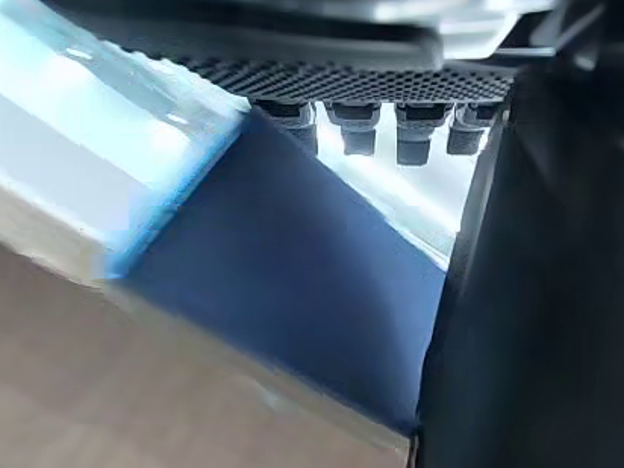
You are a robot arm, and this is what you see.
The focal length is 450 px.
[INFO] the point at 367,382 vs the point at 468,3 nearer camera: The point at 468,3
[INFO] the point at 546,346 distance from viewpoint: 1.9 inches
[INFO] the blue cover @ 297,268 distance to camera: 3.4 inches
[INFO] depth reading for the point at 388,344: 3.6 inches
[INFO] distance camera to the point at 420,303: 3.8 inches
